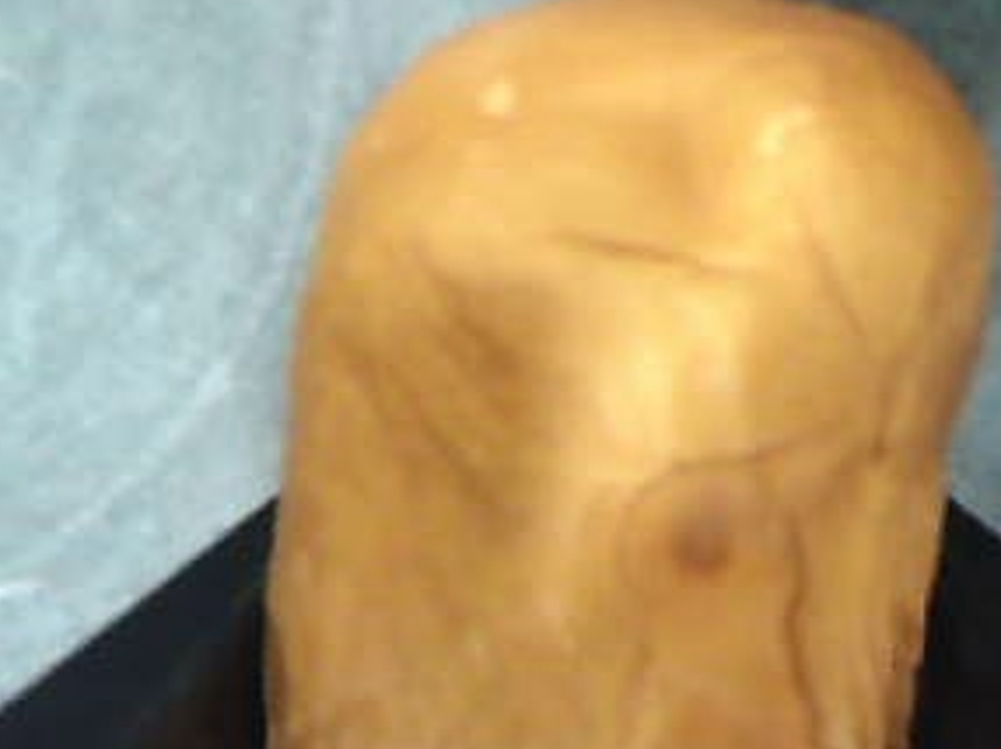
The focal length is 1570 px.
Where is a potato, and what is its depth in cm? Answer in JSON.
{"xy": [631, 383], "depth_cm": 8.9}
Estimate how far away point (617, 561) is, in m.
0.088
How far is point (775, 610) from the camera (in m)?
0.089
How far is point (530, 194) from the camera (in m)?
0.094
